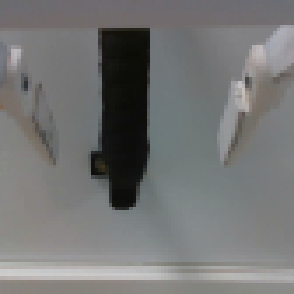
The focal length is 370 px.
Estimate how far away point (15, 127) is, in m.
0.29
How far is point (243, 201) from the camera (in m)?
0.32
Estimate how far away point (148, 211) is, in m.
0.32
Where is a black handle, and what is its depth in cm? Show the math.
Location: (124, 110)
Edges: (103, 119), (145, 119)
Size in pixels = 145 - 103 = 42 px
True size ≈ 2.5 cm
Distance = focal length · true size / size in pixels = 370 · 2.5 / 42 = 22.0 cm
